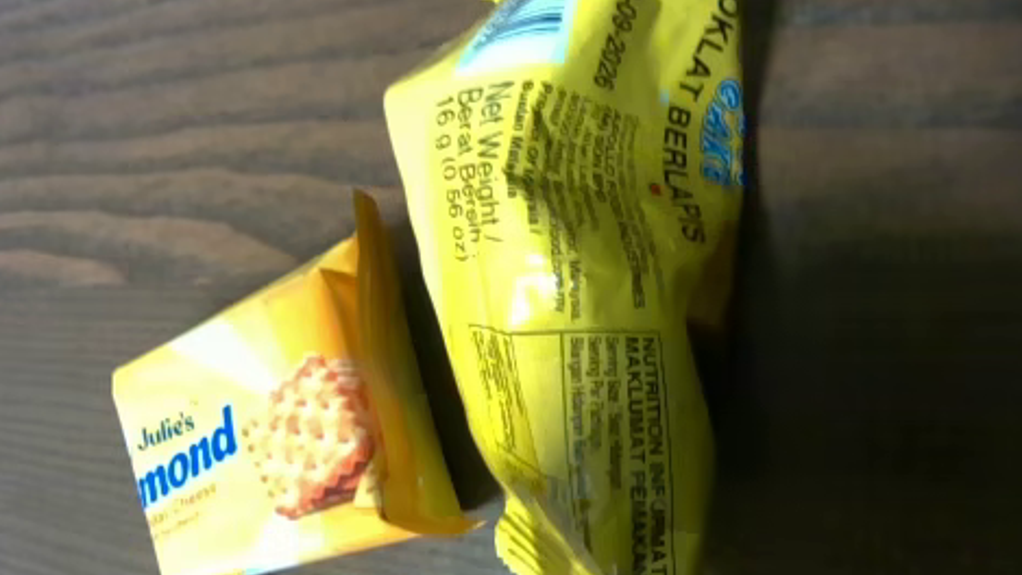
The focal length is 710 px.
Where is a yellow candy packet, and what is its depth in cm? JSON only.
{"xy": [277, 425], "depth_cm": 12.2}
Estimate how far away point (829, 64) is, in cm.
10.7
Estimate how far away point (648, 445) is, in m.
0.089
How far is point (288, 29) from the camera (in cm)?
15.6
